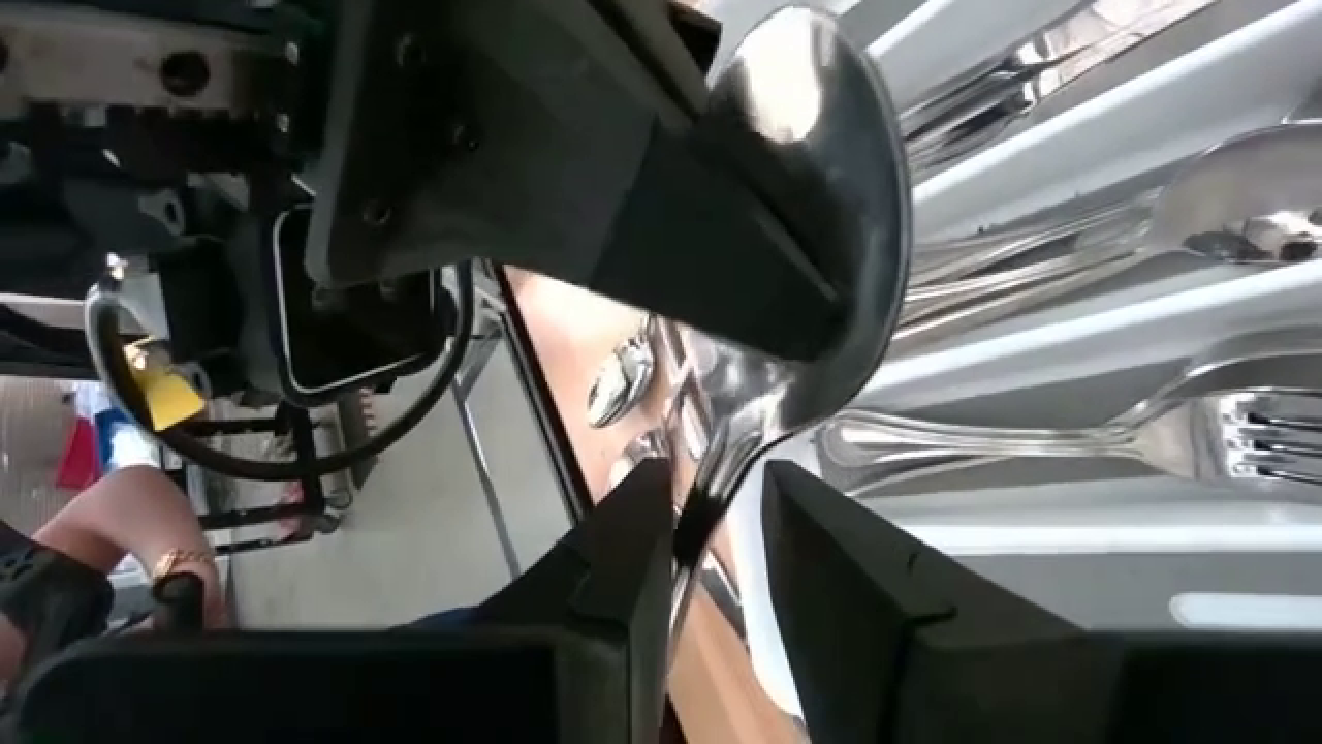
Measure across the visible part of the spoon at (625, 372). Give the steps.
Real span ≈ 3.1 cm
Endpoints: (605, 362), (649, 384)
Apparent span = √((649 − 605)² + (384 − 362)²) = 49 px
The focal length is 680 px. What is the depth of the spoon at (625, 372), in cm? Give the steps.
Distance from the camera = focal length × real span ÷ apparent span = 680 × 3.1 ÷ 49 = 43.0 cm
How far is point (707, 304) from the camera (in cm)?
10.6
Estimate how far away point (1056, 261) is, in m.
0.223
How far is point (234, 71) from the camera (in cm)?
9.0
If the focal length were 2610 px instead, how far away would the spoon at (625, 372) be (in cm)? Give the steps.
Distance from the camera = focal length × real span ÷ apparent span = 2610 × 3.1 ÷ 49 = 165.1 cm
